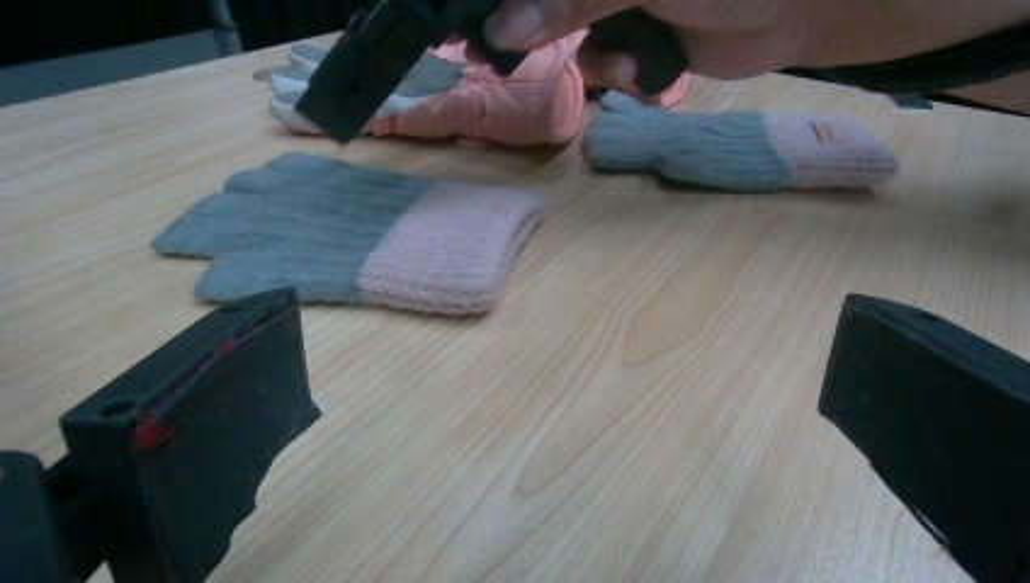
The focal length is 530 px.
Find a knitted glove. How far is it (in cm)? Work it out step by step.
Location: (365, 236)
Edges: (177, 222), (521, 242)
Span in pixels = √((521 - 177)² + (242 - 222)²) = 345 px
True span ≈ 15.4 cm
Depth = focal length × true span / span in pixels = 530 × 15.4 / 345 = 23.7 cm
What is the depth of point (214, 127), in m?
0.34
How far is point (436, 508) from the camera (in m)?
0.14
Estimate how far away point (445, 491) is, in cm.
13.9
